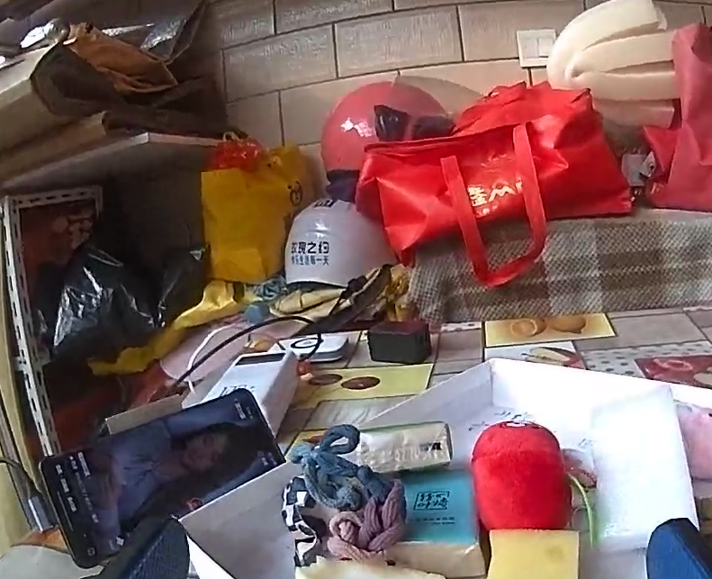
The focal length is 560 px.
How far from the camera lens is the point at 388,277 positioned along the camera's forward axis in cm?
96.3

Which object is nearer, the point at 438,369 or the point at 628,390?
the point at 628,390

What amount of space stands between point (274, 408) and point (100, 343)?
0.675m

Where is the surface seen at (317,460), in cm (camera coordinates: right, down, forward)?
(-1.9, 8.0, 25.2)

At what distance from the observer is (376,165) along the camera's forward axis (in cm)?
86.6

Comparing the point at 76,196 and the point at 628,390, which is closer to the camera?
the point at 628,390

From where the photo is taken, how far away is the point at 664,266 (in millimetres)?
736

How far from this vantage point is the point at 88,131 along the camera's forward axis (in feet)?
2.528

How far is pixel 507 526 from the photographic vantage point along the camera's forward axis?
0.235 meters

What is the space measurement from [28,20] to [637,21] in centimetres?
163.7

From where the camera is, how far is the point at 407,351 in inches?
24.13

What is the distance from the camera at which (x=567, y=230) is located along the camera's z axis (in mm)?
776

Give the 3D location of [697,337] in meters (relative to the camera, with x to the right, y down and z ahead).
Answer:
(0.385, 0.043, 0.544)

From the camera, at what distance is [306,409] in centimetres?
51.9

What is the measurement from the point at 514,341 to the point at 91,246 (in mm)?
864

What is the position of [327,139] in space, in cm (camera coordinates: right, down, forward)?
(-5.6, -27.8, 100.1)

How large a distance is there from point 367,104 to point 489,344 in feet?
1.733

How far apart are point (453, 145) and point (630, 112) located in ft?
1.070

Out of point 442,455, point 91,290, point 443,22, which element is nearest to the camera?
point 442,455

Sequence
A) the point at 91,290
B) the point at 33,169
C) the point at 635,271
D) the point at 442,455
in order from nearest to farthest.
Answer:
the point at 442,455, the point at 635,271, the point at 33,169, the point at 91,290

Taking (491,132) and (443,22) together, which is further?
(443,22)

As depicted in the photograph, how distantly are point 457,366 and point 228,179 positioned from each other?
1.881 ft

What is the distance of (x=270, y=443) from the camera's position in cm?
36.6
